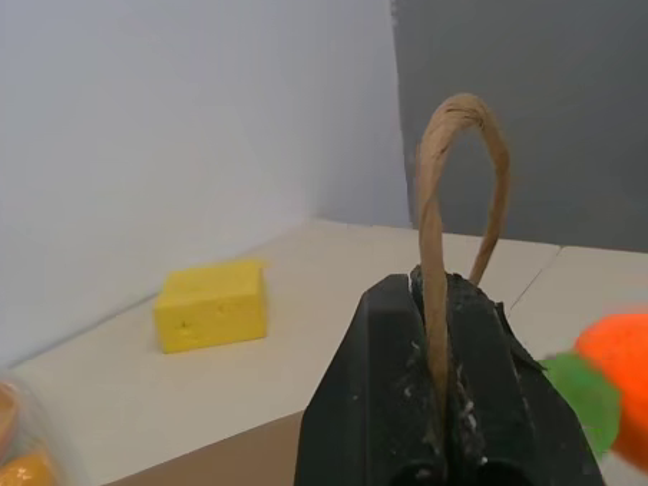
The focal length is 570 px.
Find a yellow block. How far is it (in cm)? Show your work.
Location: (208, 306)
Endpoints: (155, 315), (264, 296)
Size in pixels = √((264 - 155)² + (315 - 296)²) = 111 px
Real size ≈ 10.1 cm
Distance = focal length × real size / size in pixels = 570 × 10.1 / 111 = 51.9 cm
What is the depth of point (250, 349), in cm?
52.9
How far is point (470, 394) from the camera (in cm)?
6.1
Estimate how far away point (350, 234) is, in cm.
78.5
